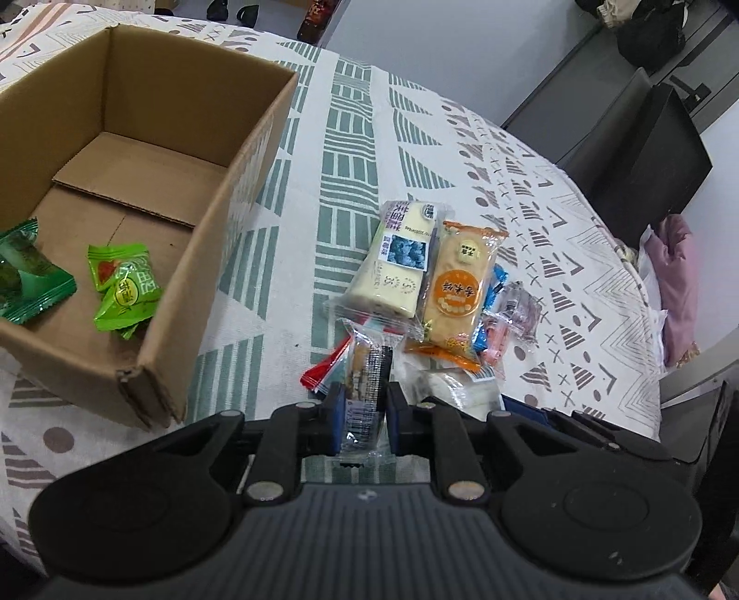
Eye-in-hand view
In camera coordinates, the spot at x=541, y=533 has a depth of 44 mm.
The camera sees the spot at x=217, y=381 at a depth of 167 mm.
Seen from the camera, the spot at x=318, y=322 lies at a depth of 214 mm.
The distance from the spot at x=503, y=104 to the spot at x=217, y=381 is 1727 mm.
